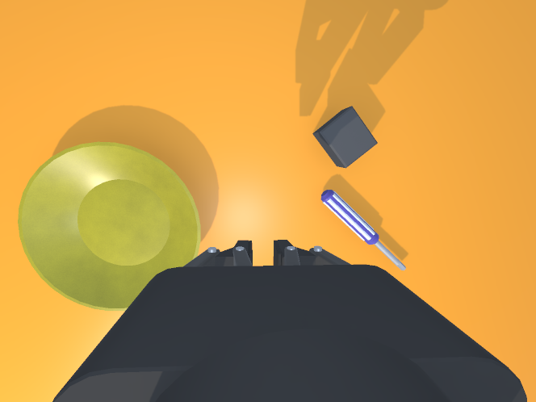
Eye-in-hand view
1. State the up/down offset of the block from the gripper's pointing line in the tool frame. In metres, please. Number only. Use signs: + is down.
-0.082
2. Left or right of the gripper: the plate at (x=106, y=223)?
left
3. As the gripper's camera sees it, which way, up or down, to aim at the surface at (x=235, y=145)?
up
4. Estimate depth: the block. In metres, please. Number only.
0.197
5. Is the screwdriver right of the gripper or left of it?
right
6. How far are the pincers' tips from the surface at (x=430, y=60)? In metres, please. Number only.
0.238
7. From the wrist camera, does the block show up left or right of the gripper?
right
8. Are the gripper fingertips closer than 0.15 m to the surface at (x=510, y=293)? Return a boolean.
false
